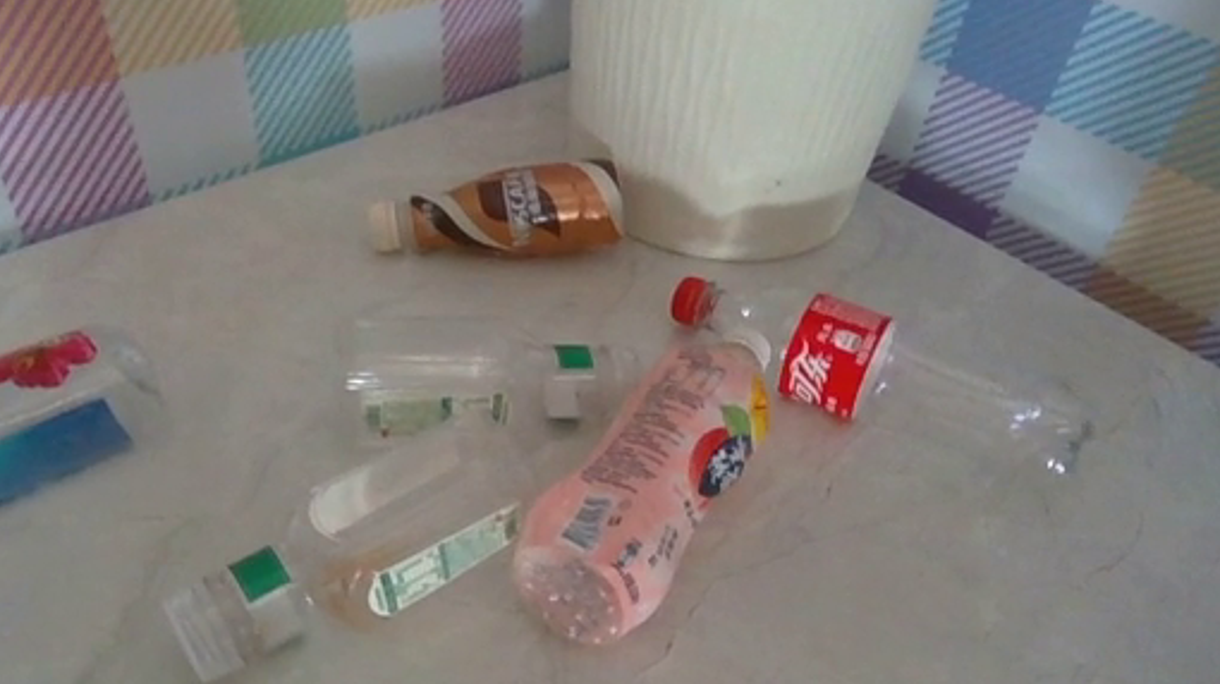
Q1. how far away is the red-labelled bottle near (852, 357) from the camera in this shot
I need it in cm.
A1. 51.7 cm

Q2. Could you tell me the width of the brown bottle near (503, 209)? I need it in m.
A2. 0.054 m

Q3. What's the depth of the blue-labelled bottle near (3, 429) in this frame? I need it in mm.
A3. 434 mm

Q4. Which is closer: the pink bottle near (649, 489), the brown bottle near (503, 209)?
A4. the pink bottle

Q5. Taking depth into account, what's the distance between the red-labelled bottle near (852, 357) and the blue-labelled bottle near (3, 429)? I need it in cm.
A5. 42.9 cm

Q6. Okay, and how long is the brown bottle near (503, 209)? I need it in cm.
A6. 16.5 cm

